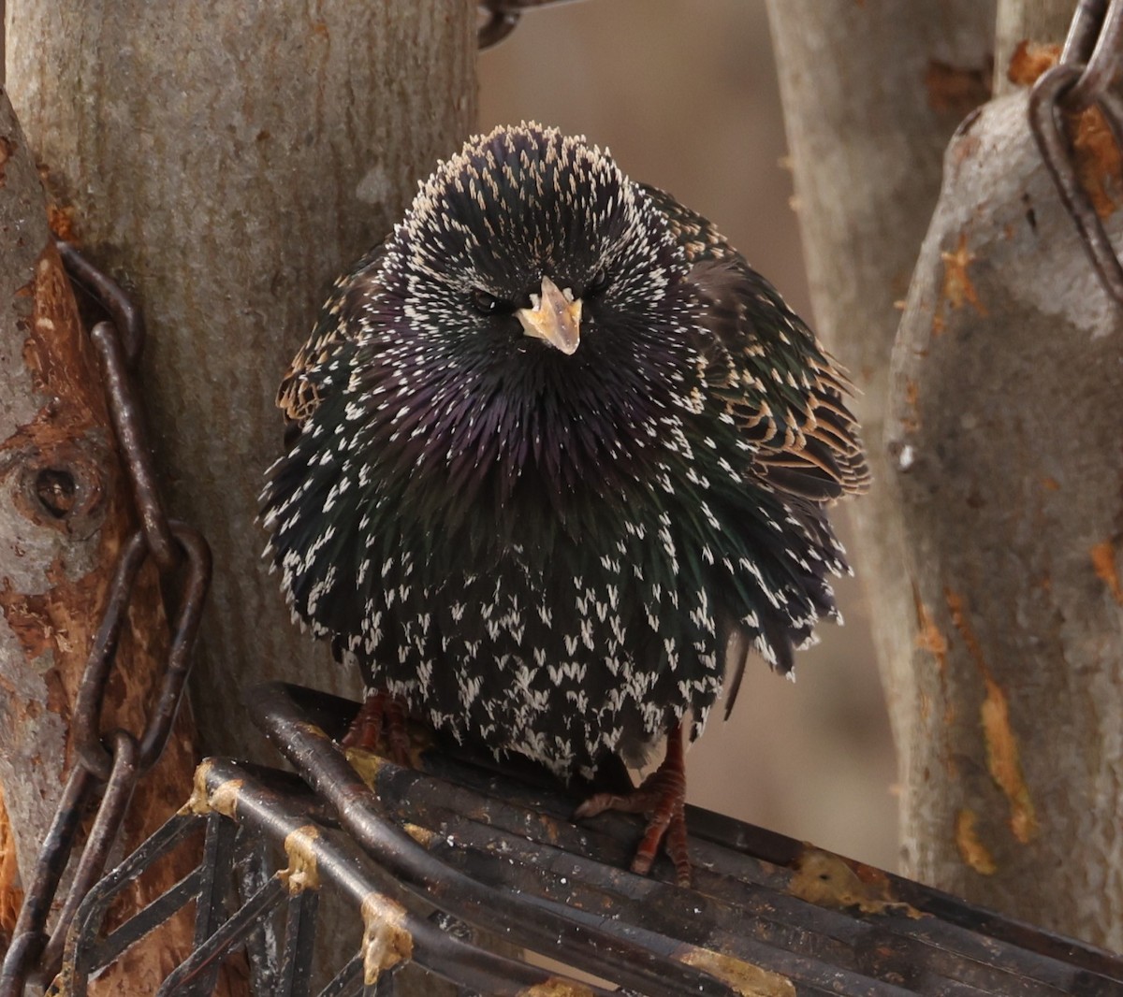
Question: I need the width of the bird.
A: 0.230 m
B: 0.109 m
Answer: B

